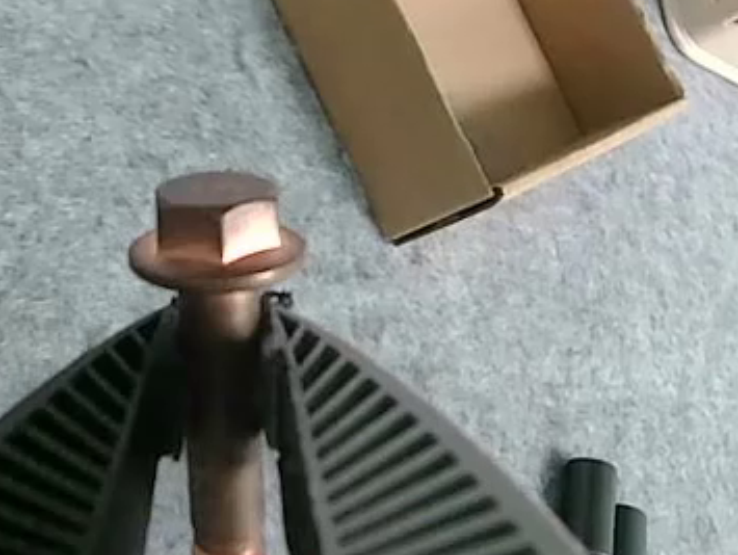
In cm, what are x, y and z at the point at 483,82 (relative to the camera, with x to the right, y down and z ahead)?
(5.0, -8.6, 41.4)

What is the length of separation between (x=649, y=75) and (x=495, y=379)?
0.155 meters

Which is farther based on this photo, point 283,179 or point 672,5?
point 672,5

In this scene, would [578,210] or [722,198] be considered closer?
[578,210]

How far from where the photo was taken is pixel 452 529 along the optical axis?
0.091 m

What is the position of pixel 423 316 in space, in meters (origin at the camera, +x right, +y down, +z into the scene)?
(0.019, 0.014, 0.350)

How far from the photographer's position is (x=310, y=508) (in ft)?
0.314

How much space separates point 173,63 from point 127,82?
0.068 feet

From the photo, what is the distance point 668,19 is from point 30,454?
0.542m

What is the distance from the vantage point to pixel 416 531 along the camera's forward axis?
9.1 cm

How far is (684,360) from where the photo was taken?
46.6cm

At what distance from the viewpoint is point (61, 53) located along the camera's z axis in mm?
270

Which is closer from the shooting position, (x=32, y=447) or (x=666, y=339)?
(x=32, y=447)

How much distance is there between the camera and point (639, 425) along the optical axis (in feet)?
1.392

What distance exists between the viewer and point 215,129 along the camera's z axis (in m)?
0.304

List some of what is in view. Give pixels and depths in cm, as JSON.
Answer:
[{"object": "copper bolt", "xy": [219, 240], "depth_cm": 11.2}]

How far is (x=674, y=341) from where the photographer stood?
1.523 feet

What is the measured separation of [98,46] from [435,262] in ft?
0.496
